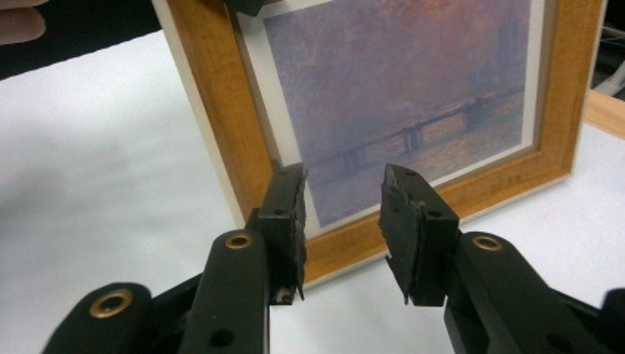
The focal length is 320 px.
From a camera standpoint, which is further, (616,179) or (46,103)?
(46,103)

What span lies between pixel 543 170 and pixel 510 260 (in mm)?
222

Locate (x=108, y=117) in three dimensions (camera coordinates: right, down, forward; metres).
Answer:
(-0.220, -0.064, 0.344)

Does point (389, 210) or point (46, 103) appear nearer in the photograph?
point (389, 210)

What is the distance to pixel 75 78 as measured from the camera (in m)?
0.40

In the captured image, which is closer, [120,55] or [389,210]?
[389,210]

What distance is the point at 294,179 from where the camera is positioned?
0.308 feet

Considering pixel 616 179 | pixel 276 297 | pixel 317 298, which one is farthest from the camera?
pixel 616 179

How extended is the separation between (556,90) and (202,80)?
222 millimetres

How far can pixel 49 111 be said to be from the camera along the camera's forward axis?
0.36 meters

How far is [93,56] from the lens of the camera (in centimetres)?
43.6

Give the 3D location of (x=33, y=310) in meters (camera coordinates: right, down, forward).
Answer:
(-0.183, 0.088, 0.209)

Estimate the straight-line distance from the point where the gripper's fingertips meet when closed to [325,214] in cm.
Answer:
7.7

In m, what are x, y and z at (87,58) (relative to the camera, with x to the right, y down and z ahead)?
(-0.307, -0.162, 0.435)

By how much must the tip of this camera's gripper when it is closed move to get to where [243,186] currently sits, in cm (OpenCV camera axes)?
(-4.3, -0.1, 5.1)

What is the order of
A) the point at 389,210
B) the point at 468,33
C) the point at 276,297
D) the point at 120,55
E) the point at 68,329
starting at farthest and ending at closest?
the point at 120,55 > the point at 468,33 > the point at 389,210 > the point at 276,297 > the point at 68,329

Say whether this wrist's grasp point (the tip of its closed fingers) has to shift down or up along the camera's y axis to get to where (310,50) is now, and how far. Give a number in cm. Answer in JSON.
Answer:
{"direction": "up", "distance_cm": 6.4}

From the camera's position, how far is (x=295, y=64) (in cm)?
14.8

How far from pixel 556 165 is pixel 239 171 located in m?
0.23

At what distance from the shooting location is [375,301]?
201 mm

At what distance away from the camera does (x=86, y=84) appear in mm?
390

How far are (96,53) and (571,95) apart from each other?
0.54m

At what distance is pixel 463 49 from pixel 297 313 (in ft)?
0.60

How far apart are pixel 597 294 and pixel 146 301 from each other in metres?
0.25

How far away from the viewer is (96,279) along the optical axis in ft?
0.72

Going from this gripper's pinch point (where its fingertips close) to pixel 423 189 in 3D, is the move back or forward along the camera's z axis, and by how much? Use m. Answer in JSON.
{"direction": "back", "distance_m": 0.025}

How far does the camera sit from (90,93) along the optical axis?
376 millimetres
